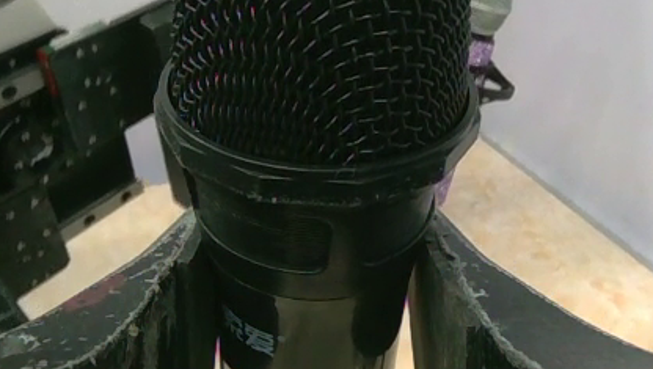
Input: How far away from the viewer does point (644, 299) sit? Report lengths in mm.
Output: 643 millimetres.
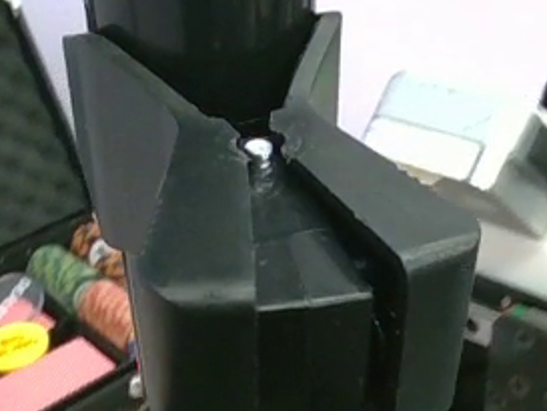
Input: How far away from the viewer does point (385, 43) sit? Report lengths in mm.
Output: 770 millimetres.
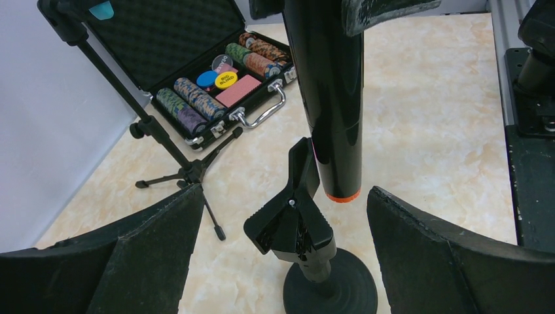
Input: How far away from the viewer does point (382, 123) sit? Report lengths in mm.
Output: 472 millimetres.
